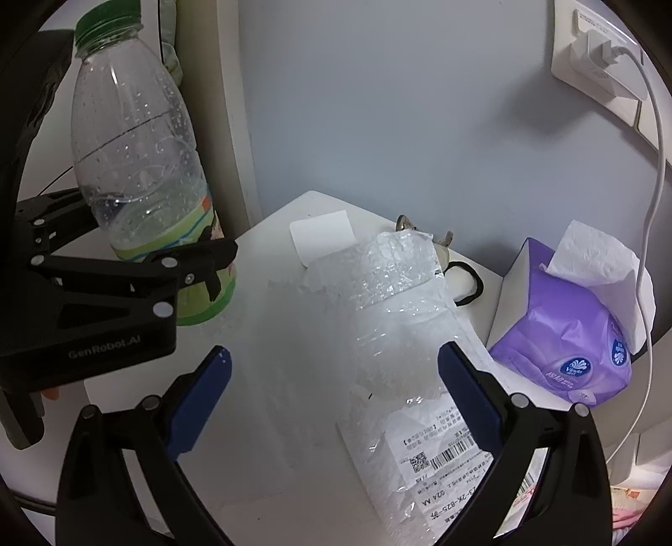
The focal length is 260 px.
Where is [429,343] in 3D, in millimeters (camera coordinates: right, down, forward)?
(61, 41, 153)

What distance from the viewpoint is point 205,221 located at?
0.110m

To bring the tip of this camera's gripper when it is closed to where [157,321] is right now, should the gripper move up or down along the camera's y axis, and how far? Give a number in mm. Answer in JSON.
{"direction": "up", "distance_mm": 23}

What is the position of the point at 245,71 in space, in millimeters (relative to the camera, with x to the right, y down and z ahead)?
(-106, -252, 229)

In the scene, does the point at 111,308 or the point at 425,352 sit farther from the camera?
the point at 425,352

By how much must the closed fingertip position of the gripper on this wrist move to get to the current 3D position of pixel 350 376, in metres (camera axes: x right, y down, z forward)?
(0.010, 0.022, 0.019)

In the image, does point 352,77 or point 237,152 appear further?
point 237,152

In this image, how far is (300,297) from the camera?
18.3cm

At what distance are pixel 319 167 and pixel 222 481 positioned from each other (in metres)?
0.305

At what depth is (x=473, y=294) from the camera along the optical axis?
0.651 ft

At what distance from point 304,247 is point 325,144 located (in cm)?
12.0

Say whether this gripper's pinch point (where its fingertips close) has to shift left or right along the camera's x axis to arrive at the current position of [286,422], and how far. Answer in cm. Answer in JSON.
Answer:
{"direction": "left", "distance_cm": 2.8}

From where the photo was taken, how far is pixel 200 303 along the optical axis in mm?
126

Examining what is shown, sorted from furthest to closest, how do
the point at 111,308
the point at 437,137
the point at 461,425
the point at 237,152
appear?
the point at 237,152 > the point at 437,137 > the point at 461,425 > the point at 111,308

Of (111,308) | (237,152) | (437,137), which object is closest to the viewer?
(111,308)

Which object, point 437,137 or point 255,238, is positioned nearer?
point 437,137

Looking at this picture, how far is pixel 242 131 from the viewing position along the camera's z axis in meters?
0.291

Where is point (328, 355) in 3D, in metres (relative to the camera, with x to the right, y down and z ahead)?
(-0.002, 0.049, 0.160)

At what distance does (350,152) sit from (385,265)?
0.475 ft

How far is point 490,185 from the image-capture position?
18.4 centimetres

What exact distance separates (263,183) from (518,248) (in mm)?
333

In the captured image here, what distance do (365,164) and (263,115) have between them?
0.482ft

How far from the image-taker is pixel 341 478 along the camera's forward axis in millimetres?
114

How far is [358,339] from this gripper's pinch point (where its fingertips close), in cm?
3.4

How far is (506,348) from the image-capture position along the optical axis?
140 millimetres

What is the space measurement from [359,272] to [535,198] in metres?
0.167

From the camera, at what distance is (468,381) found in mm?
77
